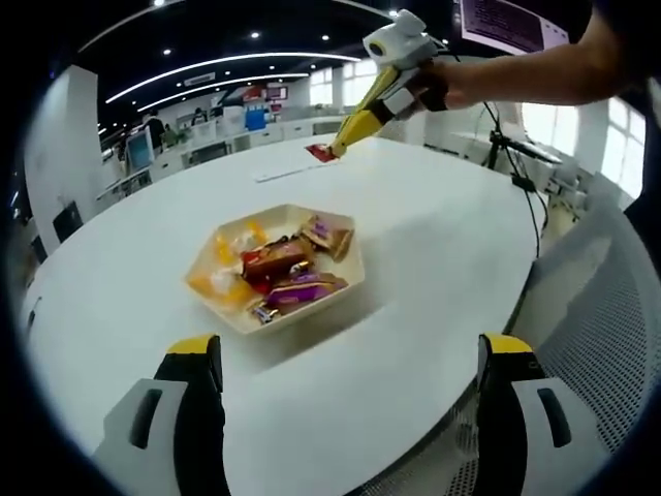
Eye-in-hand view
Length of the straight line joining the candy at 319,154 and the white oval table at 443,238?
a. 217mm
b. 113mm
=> a. 217mm
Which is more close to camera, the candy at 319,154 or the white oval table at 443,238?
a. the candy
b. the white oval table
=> a. the candy
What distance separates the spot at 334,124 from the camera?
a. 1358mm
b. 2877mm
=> b. 2877mm
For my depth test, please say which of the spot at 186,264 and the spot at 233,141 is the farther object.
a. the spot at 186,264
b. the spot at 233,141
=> b. the spot at 233,141
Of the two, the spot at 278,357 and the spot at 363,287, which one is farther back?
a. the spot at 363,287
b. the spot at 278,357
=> a. the spot at 363,287
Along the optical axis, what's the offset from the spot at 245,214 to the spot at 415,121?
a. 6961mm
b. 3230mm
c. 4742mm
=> b. 3230mm
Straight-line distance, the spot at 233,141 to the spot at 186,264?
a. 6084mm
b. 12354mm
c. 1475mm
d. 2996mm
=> d. 2996mm
